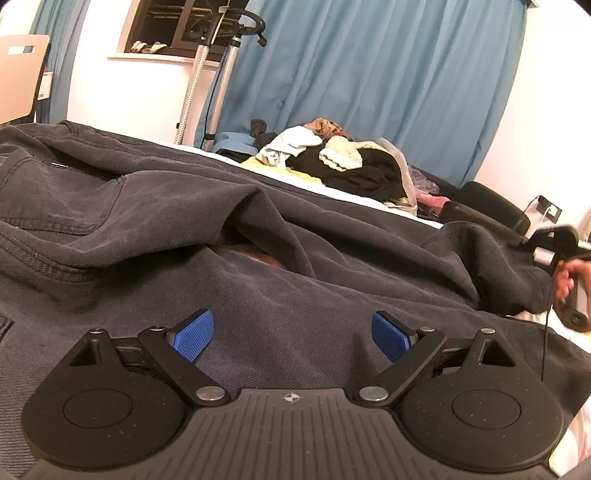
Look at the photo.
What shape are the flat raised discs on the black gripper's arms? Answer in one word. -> Round
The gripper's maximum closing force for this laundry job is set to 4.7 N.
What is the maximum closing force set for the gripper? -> 4.7 N
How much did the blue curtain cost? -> The photo can't show that
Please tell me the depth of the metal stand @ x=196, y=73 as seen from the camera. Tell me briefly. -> 88.6 cm.
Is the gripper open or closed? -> It is open
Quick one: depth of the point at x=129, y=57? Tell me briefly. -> Close to 104.8 cm.
